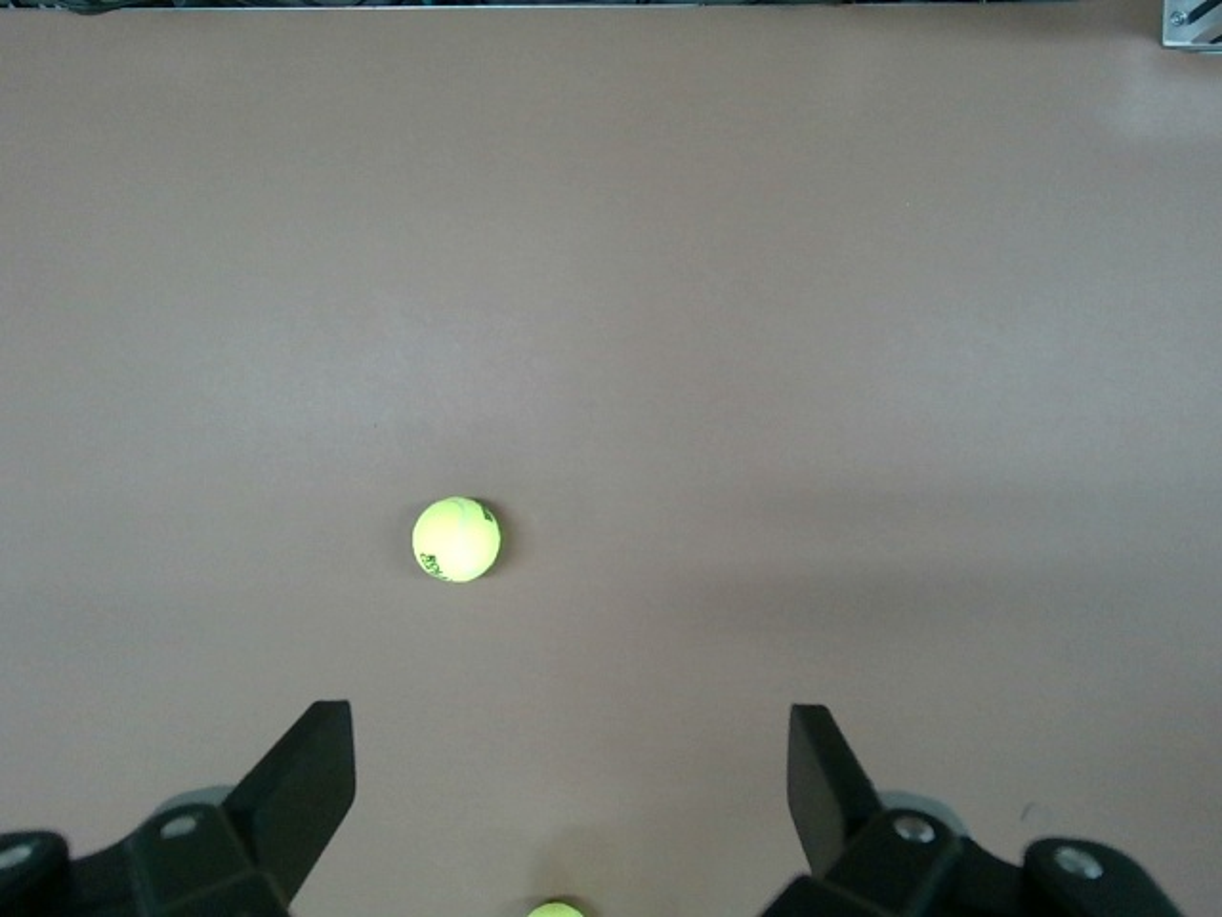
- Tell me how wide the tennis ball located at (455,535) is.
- Probably around 2.6 inches.
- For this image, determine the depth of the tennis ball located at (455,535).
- The tennis ball located at (455,535) sits about 22.4 inches away.
